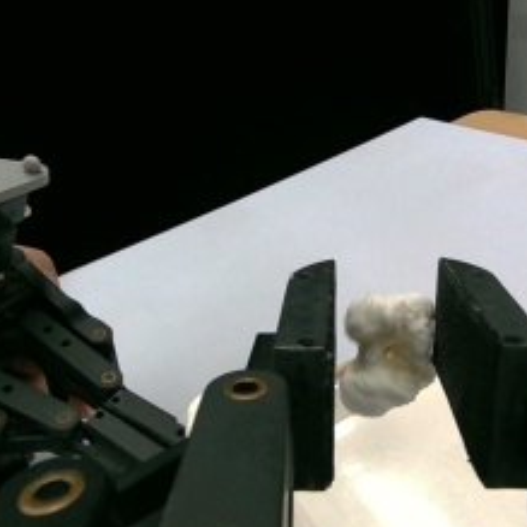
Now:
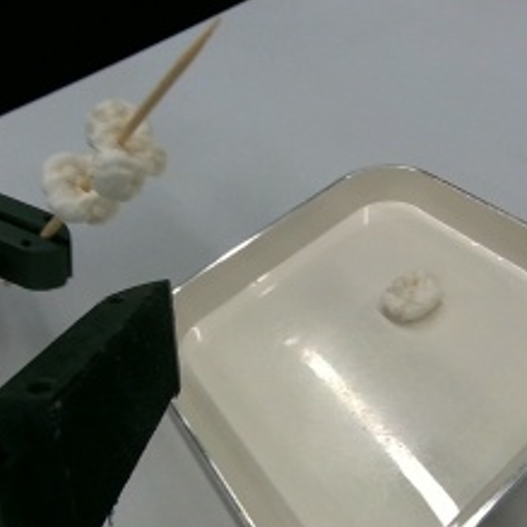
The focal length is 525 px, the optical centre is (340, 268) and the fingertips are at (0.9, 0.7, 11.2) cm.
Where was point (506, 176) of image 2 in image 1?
out of view
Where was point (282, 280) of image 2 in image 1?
[360, 425]
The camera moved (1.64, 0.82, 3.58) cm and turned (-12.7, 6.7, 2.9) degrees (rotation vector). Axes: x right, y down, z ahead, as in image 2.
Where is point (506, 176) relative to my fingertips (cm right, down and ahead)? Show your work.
Same point in image 1: out of view, so can't triangulate
Estimated depth ≈ 26.3 cm
Right of the camera = (x - centre x) × depth / focal length = (506 - 340) × 26.3 / 525 = 8.3 cm
Down from the camera = (y - centre y) × depth / focal length = (176 - 268) × 26.3 / 525 = -4.6 cm
From the fingertips = (right, down, depth) - fingertips = (8.3, -4.6, 26.3) - (0.9, 0.7, 11.2) = (7.4, -5.3, 15.1) cm
Between the fingers? no
